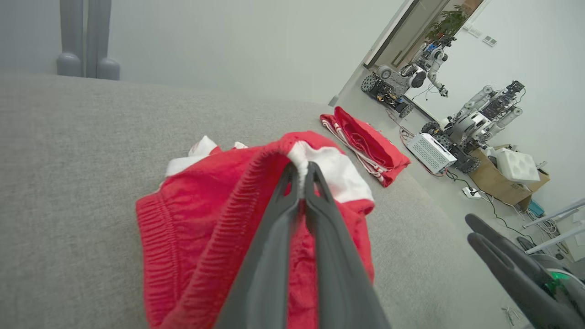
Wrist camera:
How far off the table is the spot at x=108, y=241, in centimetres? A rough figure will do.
0 cm

